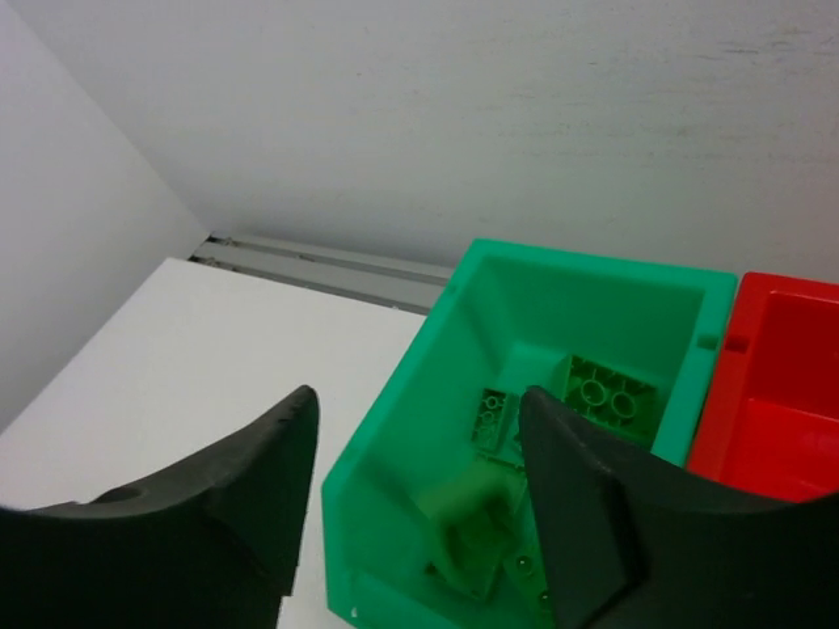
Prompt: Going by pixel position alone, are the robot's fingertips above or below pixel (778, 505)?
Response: Above

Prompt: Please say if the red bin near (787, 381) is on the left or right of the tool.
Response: Right

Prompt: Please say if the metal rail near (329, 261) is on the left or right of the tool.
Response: Left

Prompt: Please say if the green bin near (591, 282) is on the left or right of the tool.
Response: Right

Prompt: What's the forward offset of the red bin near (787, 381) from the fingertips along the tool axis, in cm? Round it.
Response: 4 cm

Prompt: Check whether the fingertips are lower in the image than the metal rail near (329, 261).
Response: Yes

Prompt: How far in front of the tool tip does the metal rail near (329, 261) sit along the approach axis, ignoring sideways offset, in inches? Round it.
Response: 11 in

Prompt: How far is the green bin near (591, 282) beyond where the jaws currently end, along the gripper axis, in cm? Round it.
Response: 8 cm

